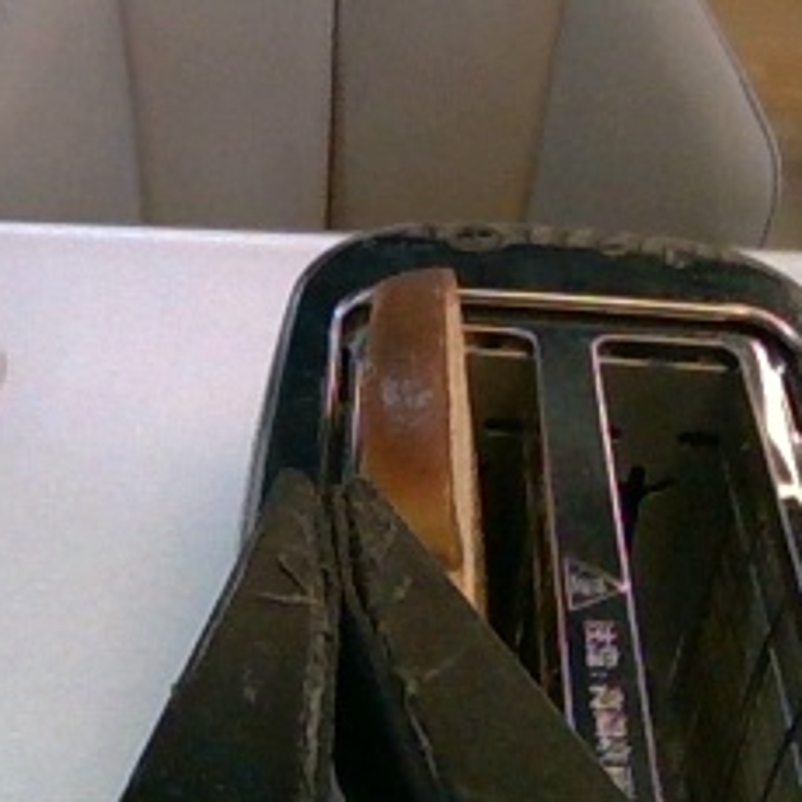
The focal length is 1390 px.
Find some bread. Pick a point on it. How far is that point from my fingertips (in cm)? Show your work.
Where the fingertips would meet: pixel (317, 521), depth ≈ 10.0 cm
Bread: pixel (413, 427), depth ≈ 29.9 cm
Forward = object depth - fingertip depth = 29.9 - 10.0 = 19.9 cm
Right of the fingertips ≈ 3.6 cm
Down from the fingertips ≈ 2.4 cm
Distance = √(forward² + right² + down²) = √(19.9² + 3.6² + 2.4²) = 20.4 cm
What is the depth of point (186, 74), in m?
0.88
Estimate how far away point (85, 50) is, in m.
0.85
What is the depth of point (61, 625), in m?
0.53
